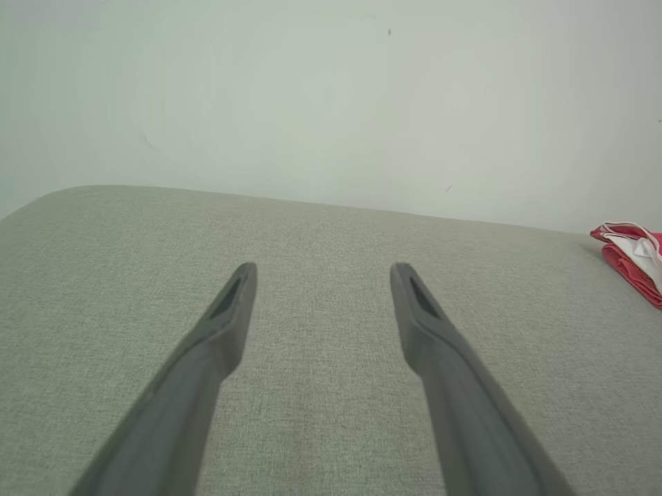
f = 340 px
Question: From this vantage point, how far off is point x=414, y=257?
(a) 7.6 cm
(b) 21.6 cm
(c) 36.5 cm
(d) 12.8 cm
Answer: (c)

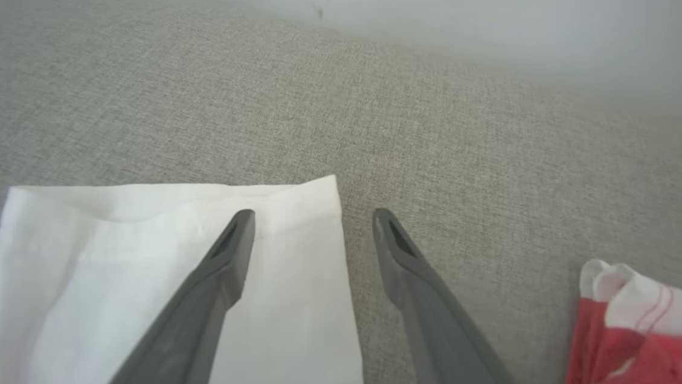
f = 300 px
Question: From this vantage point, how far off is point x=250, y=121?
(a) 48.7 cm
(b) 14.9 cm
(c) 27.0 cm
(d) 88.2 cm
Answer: (b)

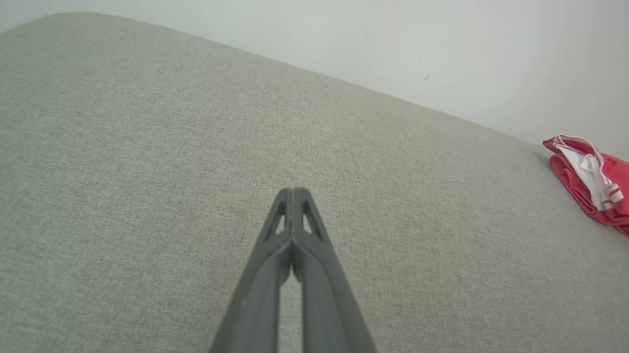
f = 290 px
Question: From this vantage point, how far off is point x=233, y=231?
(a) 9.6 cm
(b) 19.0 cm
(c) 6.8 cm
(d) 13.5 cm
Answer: (b)

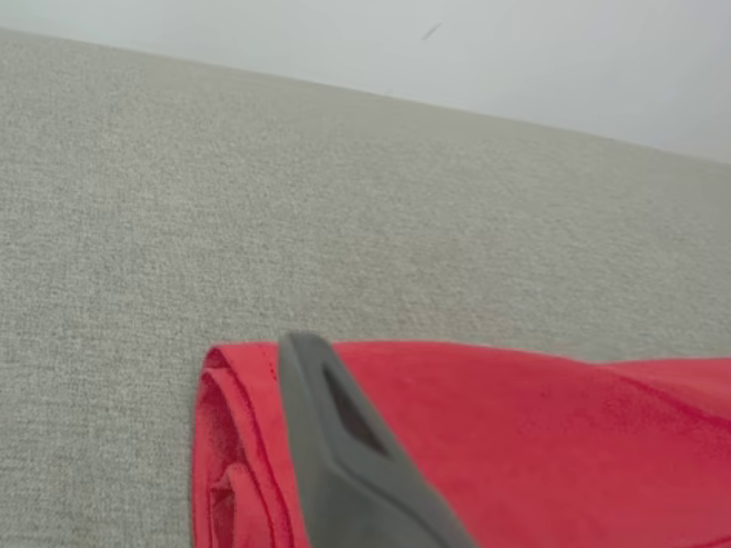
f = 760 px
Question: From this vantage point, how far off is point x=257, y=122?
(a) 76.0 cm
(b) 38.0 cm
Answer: (b)

